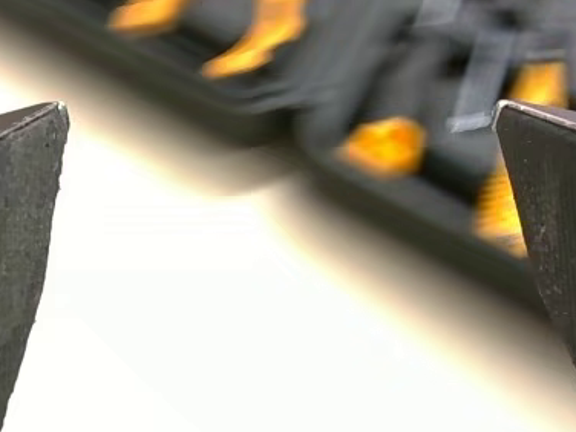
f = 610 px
The camera sees the spot at (532, 120) at a depth of 9 centimeters.
The camera depth at the spot at (158, 63) is 19 centimeters.
The spot at (573, 149) lies at a distance from the spot at (268, 199) of about 13 centimeters.
The distance from the spot at (532, 120) to the spot at (158, 63) is 13 centimeters.
Between the spot at (573, 149) and the spot at (268, 199), the nearer to the camera turns out to be the spot at (573, 149).
From the spot at (448, 117) to the spot at (336, 386) it is 11 centimeters.
In this image, the spot at (448, 117) is behind the spot at (336, 386) by roughly 5 centimeters.
Looking through the camera, the spot at (340, 140) is about 20 centimeters away.
